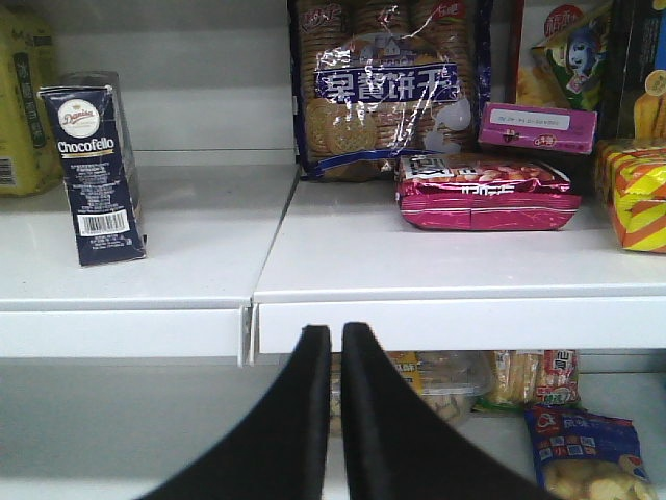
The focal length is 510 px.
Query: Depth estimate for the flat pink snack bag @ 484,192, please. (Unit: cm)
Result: approximately 36.2 centimetres
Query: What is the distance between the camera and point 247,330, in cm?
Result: approximately 31.0 centimetres
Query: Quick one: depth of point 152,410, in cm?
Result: approximately 66.7 centimetres
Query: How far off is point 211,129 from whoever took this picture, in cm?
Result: approximately 62.1 centimetres
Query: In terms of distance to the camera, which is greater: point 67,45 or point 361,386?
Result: point 67,45
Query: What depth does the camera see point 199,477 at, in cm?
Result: approximately 6.1 centimetres
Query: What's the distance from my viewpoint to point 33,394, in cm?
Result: approximately 71.5 centimetres
